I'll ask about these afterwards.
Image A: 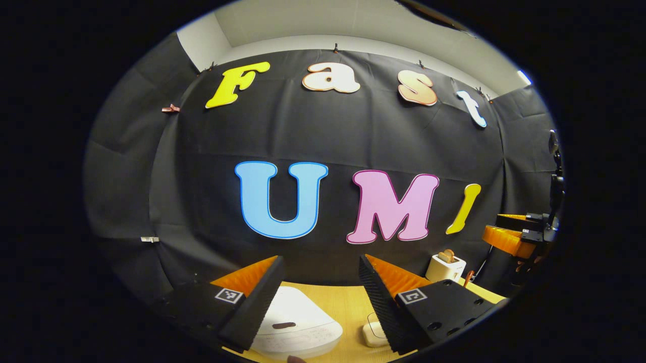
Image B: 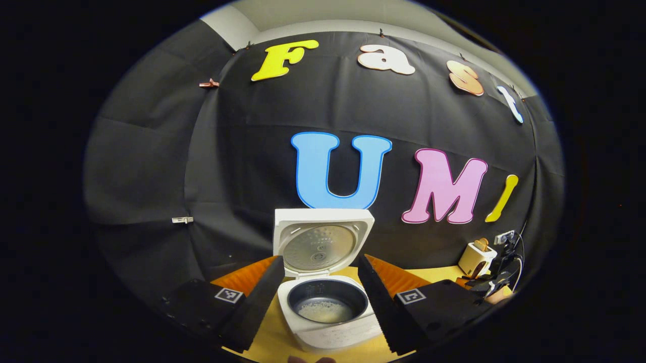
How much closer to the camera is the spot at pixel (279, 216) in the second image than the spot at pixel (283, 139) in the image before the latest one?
238 millimetres
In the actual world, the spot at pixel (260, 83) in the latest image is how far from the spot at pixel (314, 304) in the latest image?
968 millimetres
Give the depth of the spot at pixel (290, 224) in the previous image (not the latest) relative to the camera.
558 millimetres
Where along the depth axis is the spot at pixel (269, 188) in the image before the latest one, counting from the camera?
548 millimetres
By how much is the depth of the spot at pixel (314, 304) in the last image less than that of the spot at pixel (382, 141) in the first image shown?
159 millimetres
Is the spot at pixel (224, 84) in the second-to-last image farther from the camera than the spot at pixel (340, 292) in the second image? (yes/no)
yes
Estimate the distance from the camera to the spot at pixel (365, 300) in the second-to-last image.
523 millimetres
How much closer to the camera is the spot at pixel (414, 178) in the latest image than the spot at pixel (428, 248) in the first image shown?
81 millimetres
